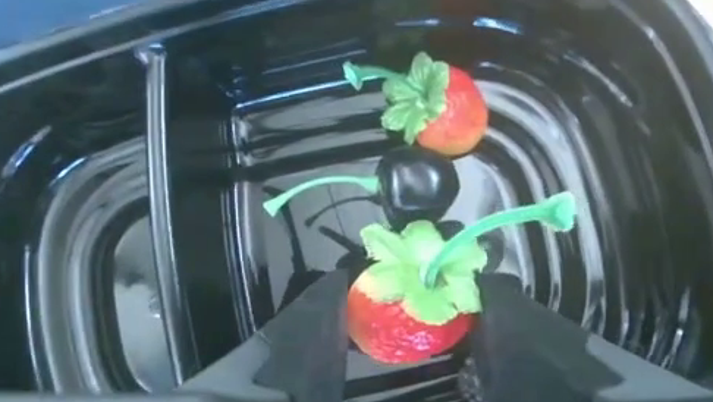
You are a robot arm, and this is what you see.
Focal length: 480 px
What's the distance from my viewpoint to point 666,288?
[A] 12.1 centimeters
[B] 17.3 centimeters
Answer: A
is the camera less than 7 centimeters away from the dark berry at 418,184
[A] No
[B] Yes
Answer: A
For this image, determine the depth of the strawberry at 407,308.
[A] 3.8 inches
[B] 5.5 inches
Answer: A
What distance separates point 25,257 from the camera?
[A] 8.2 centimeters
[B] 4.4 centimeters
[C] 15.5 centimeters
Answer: C
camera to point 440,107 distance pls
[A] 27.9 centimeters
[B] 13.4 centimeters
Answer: B
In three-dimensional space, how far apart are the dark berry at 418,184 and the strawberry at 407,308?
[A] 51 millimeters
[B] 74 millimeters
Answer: A
